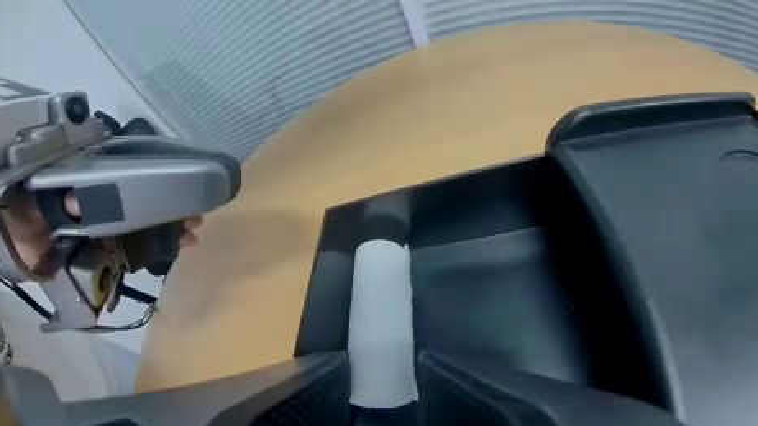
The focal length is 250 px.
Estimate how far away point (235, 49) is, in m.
0.554
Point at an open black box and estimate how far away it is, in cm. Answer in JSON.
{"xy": [543, 294], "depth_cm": 11.2}
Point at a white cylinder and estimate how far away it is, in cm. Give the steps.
Position in the image: (383, 307)
Endpoints: (351, 324), (413, 322)
Size in the image = sqrt((413 - 351)^2 + (324 - 322)^2) = 62 px
True size ≈ 2.9 cm
Depth = focal length * true size / size in the image = 250 * 2.9 / 62 = 11.7 cm
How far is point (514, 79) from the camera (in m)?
0.251
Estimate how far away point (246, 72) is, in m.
0.614
